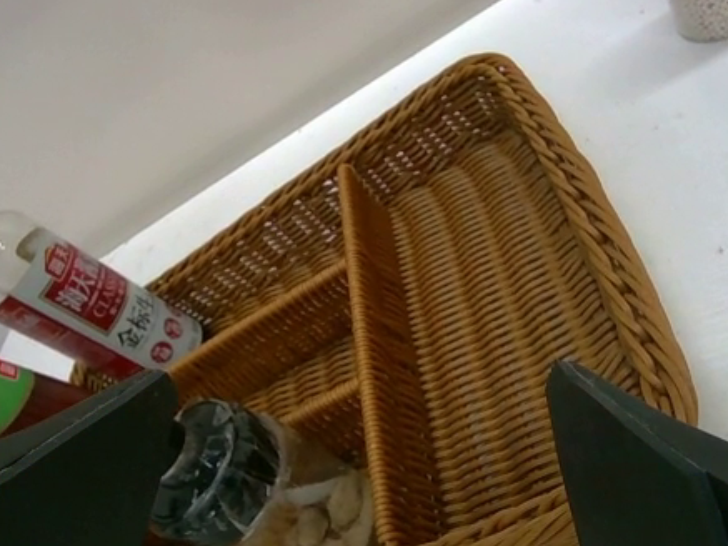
The image puts the spot at pixel (227, 458) at a depth of 24.7 centimetres.
The spot at pixel (425, 460) lies at roughly 30.5 centimetres from the camera.
From the viewpoint of this photo, the spot at pixel (137, 476) is 12.6 centimetres away.
The spot at pixel (329, 12) lies at roughly 59.3 centimetres from the camera.
